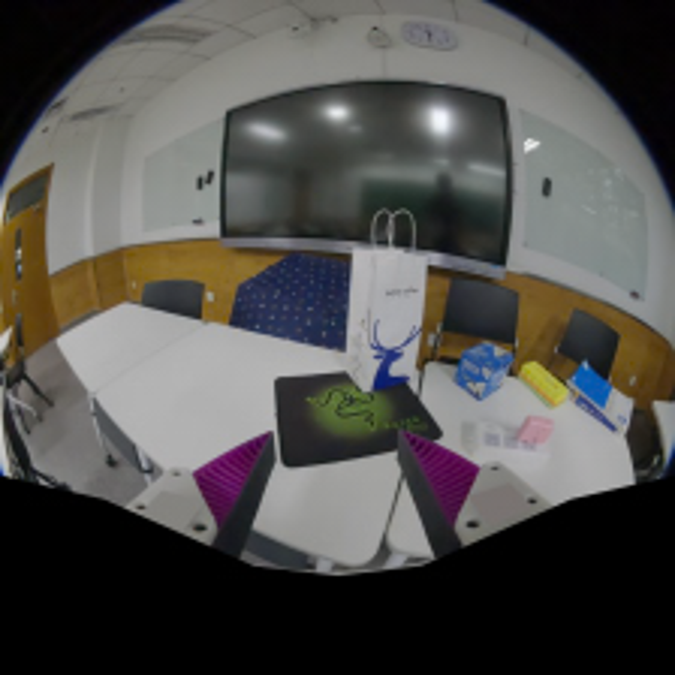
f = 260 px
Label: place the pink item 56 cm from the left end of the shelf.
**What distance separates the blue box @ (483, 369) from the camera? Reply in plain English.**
The blue box @ (483, 369) appears at a camera distance of 20.1 inches.

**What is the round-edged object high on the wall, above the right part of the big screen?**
It is a wall clock.

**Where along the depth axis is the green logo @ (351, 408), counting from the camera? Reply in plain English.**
From where the picture was taken, the green logo @ (351, 408) is about 20.2 inches away.

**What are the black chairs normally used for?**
Sitting on

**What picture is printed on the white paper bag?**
The bag has a blue deer with antlers on it.

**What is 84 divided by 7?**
84 divided by 7 is 12.

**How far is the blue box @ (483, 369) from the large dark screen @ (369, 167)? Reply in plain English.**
The blue box @ (483, 369) and the large dark screen @ (369, 167) are 49.7 inches apart.

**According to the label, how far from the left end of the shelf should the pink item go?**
56 cm

